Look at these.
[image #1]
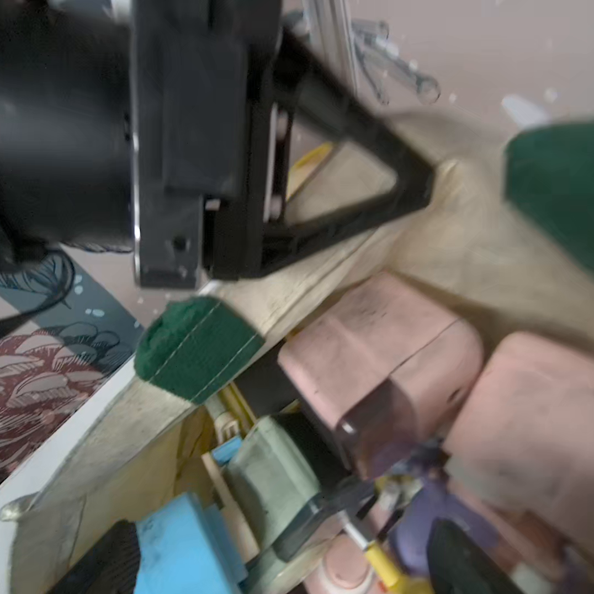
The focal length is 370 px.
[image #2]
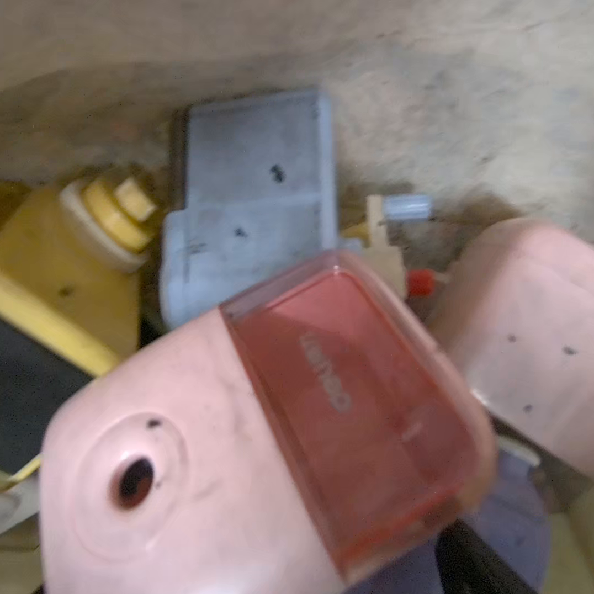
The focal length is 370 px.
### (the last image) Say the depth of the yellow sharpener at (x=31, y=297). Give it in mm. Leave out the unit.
87

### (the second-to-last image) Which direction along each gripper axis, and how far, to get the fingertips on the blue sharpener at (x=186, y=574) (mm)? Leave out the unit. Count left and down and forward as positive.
+43, +73, +36

